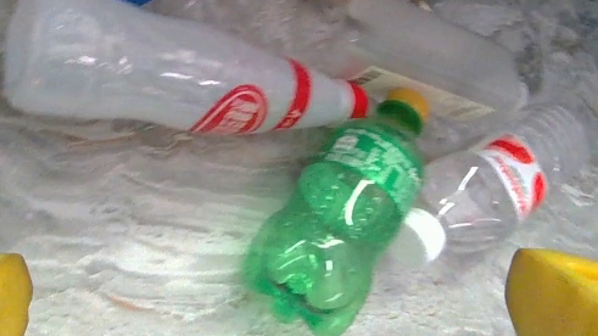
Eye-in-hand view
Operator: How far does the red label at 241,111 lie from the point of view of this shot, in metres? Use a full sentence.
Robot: The red label at 241,111 is at a depth of 0.231 m.
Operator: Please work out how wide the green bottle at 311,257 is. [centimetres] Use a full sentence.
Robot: A grasp on the green bottle at 311,257 requires a jaw opening of about 5.7 cm.
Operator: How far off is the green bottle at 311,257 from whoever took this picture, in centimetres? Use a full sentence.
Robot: The distance from the camera to the green bottle at 311,257 is 22.0 cm.
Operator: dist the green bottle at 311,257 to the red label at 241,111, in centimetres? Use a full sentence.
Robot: The direct distance between the green bottle at 311,257 and the red label at 241,111 works out to 7.5 cm.
